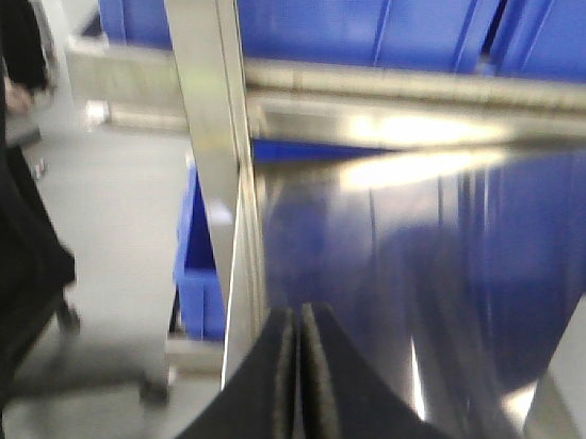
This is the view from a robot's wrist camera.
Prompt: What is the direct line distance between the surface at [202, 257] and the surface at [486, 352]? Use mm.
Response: 614 mm

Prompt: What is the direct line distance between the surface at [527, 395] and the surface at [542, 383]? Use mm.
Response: 16 mm

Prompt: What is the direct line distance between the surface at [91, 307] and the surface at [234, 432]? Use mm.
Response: 1496 mm

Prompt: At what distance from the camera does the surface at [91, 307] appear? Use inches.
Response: 57.0 in

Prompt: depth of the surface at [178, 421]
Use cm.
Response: 118.8 cm

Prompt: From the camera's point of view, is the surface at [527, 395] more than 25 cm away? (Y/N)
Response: Y

